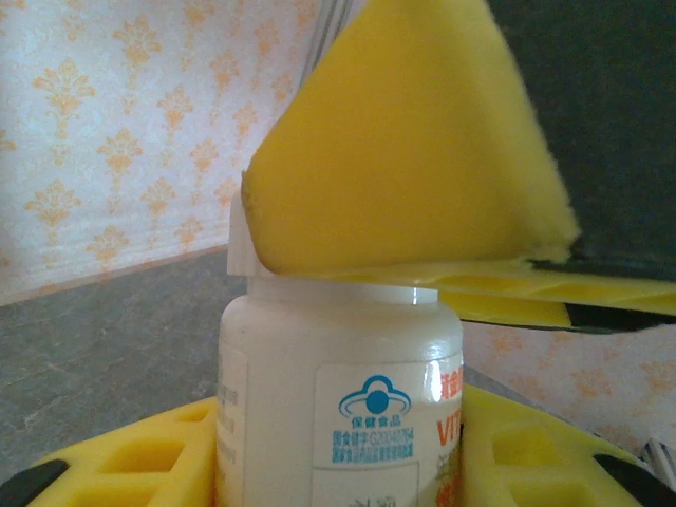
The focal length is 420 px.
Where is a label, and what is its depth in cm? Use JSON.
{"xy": [386, 417], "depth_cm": 6.0}
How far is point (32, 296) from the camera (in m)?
0.452
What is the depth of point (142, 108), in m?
0.494
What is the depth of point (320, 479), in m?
0.059
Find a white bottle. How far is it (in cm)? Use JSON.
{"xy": [341, 372], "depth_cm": 5.9}
